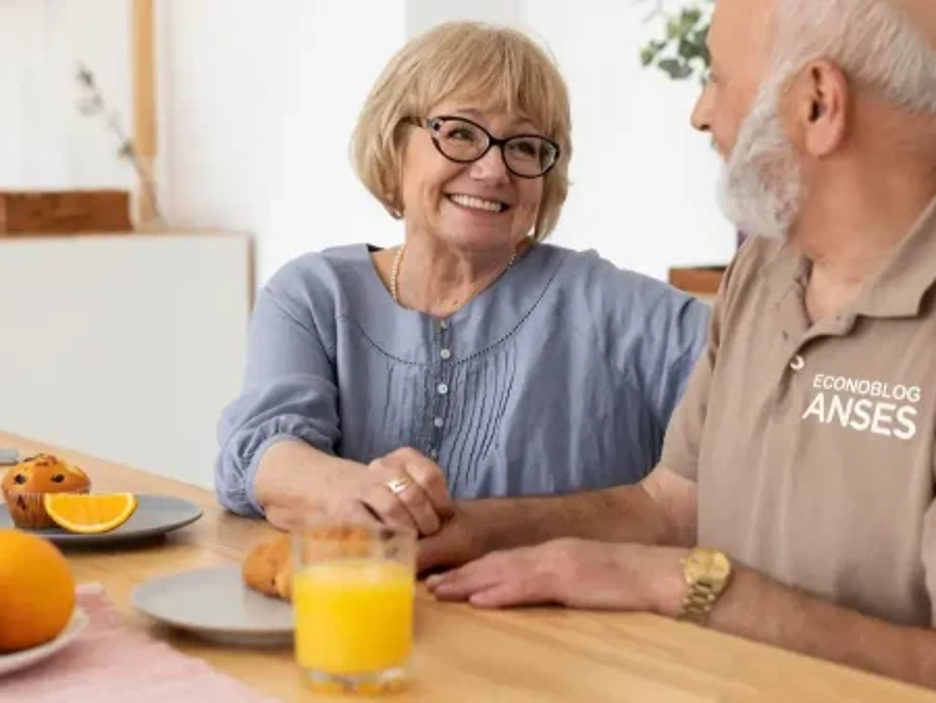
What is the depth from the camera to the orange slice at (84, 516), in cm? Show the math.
Edge pixels: (44, 507), (137, 506)
True size parallel to the image plane ≈ 9.7 cm
Size in the image = √((137 - 44)² + (507 - 506)²) = 93 px
Focal length ≈ 1690 px
Distance = focal length · true size / size in the image = 1690 · 9.7 / 93 = 176.3 cm
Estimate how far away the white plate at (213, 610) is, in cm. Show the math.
Edge pixels: (131, 597), (293, 611)
True size parallel to the image plane ≈ 13.5 cm
Size in the image = √((293 - 131)² + (611 - 597)²) = 163 px
Distance = focal length · true size / size in the image = 1690 · 13.5 / 163 = 140.0 cm
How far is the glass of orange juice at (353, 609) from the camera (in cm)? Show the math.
Edge pixels: (353, 526), (353, 692)
True size parallel to the image plane ≈ 12.2 cm
Size in the image = 692 - 526 = 166 px
Distance = focal length · true size / size in the image = 1690 · 12.2 / 166 = 124.2 cm
